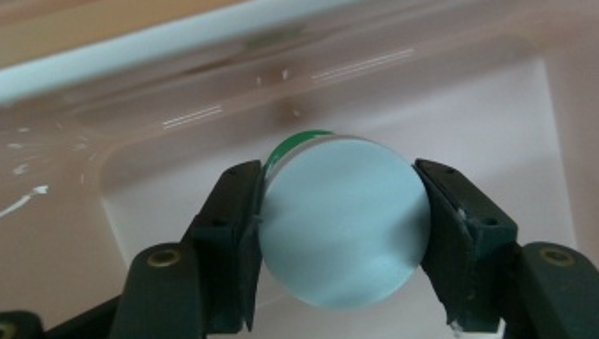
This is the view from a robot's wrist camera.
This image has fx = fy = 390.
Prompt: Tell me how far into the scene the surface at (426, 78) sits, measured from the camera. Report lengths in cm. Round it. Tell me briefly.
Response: About 17 centimetres from the camera.

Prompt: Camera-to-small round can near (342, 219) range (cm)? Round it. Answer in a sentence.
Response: The small round can near (342, 219) sits about 9 centimetres away.

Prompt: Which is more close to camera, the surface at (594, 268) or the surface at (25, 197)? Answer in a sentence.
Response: It looks like the surface at (594, 268) is nearer.

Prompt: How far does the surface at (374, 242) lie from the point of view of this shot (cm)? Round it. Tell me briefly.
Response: Looks like 9 centimetres.

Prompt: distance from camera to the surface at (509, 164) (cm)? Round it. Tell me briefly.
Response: 18 centimetres or so.

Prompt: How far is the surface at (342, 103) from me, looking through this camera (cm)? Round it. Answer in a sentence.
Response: The depth is 16 centimetres.

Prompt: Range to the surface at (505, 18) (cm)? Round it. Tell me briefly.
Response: Somewhere near 16 centimetres.

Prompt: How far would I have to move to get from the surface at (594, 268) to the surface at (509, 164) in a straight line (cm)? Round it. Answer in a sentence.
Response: The distance is about 12 centimetres.

